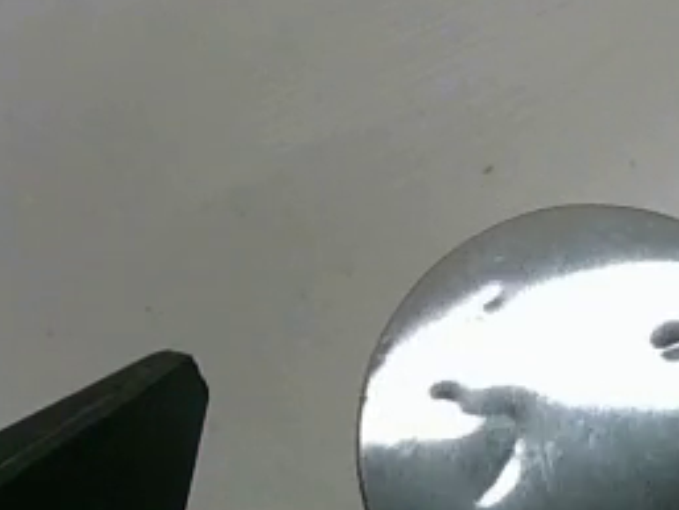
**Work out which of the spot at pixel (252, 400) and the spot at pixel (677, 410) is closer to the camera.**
the spot at pixel (677, 410)

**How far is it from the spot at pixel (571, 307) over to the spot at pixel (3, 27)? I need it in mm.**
255 mm

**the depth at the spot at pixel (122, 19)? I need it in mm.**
324 mm

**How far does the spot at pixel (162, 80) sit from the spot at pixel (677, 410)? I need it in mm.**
228 mm

